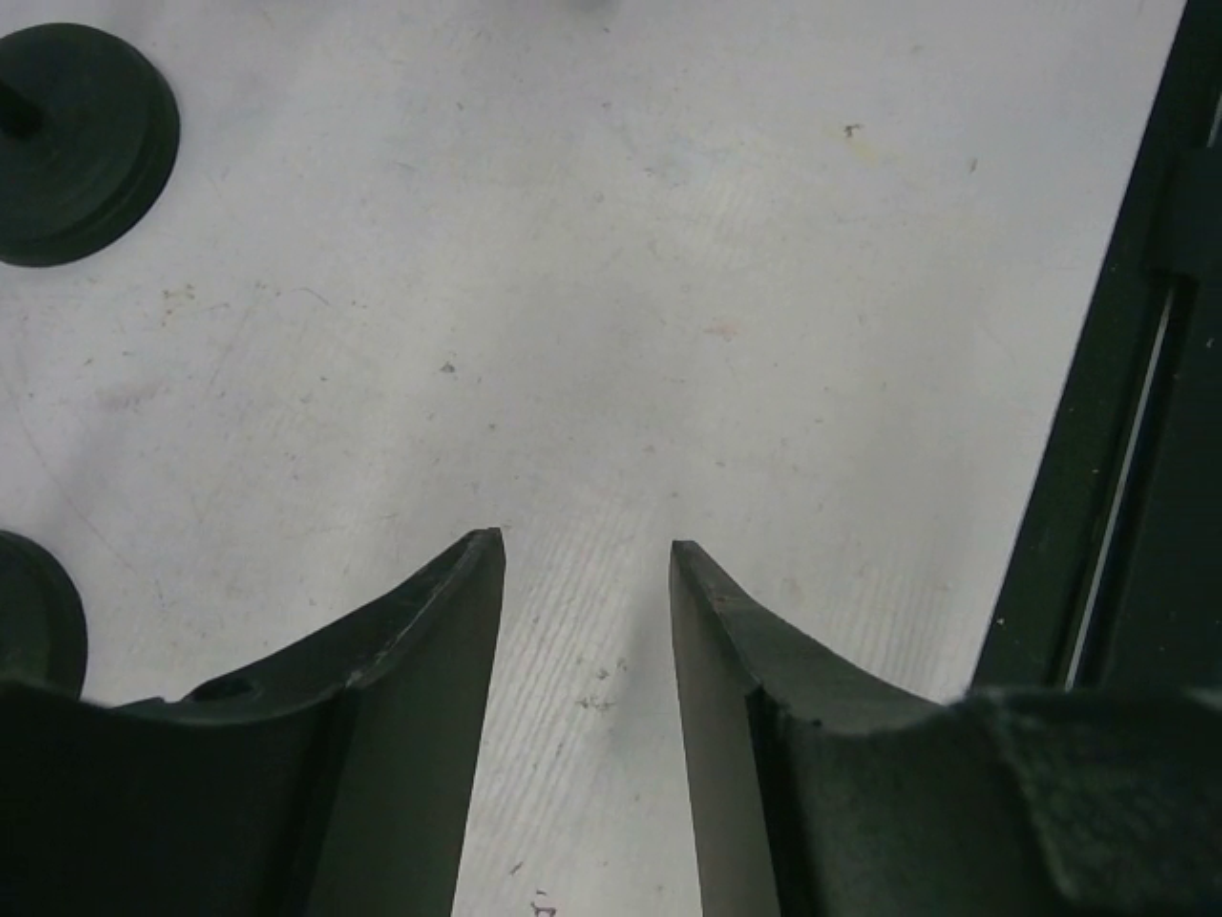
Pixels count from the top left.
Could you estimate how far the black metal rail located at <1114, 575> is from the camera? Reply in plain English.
The camera's distance to the black metal rail located at <1114, 575> comes out to 10.4 inches.
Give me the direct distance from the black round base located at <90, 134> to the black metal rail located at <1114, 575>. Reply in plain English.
Taking depth into account, the black round base located at <90, 134> and the black metal rail located at <1114, 575> are 17.6 inches apart.
